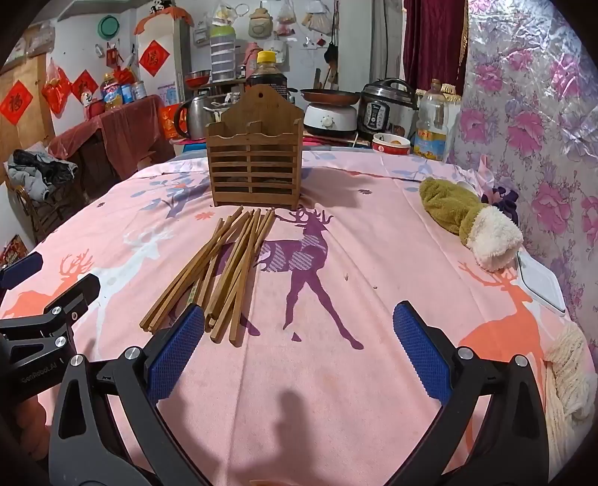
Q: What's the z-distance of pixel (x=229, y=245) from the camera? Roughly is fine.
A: 0.27 meters.
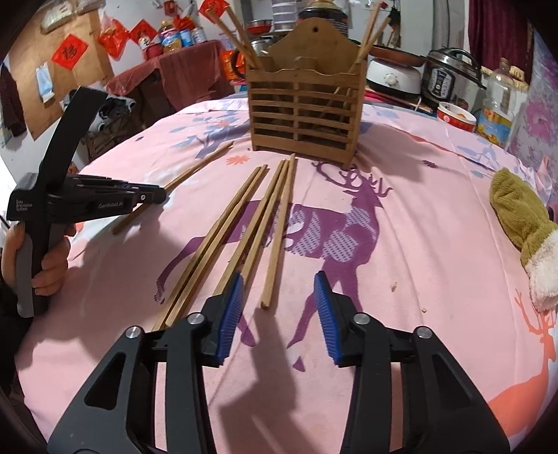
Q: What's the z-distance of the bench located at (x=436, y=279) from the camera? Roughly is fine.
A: 0.13 meters.
